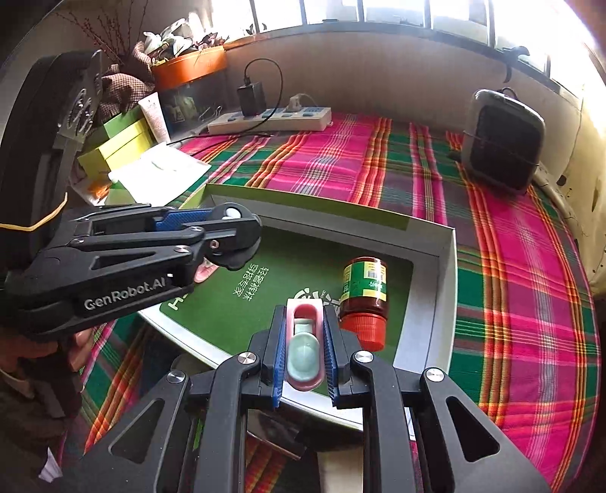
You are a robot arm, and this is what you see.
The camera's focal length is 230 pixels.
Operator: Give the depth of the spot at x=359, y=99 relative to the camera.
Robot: 425 mm
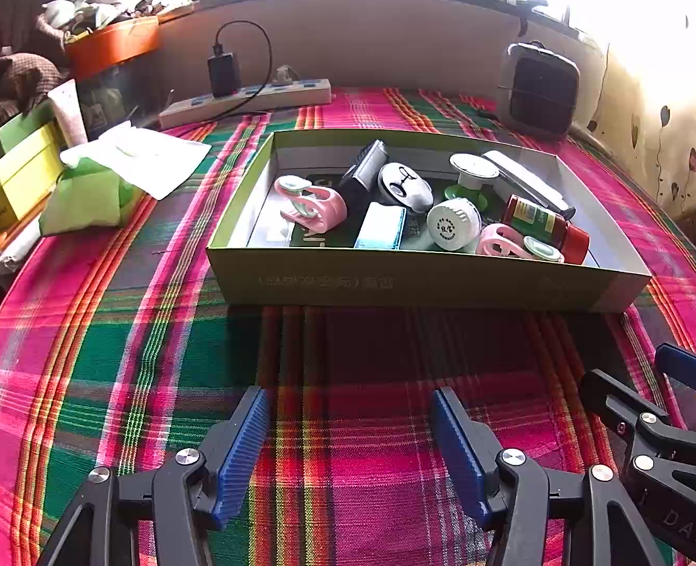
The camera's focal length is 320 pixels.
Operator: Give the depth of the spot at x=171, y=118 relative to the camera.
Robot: 380 mm
